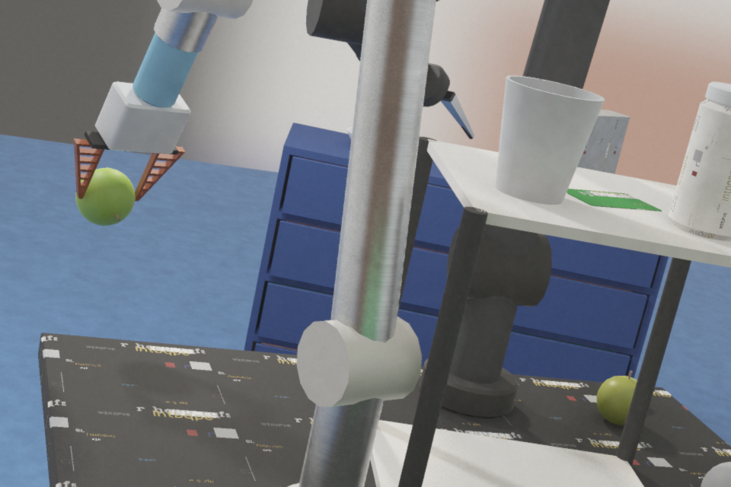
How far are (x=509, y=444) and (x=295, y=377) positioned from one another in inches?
10.22

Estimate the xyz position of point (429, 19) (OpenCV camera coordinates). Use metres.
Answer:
(0.050, -0.178, 1.003)

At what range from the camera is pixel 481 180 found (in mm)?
1137

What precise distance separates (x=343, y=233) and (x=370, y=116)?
0.325 feet

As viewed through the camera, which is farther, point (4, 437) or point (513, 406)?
point (4, 437)

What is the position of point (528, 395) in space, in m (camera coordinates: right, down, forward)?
(0.202, 0.187, 1.558)

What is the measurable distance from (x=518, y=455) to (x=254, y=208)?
3.968 meters

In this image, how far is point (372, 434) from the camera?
1.066 meters

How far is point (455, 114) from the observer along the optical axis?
5.352 feet

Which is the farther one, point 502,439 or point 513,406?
point 513,406

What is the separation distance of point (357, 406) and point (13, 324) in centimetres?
267.7

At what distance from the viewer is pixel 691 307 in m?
5.184

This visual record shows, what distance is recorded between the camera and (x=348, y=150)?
292.2 centimetres

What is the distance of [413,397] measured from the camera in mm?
1474

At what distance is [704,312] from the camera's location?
5.160 metres

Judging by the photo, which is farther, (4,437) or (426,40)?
(4,437)

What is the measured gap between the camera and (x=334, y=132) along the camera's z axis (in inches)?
122.05
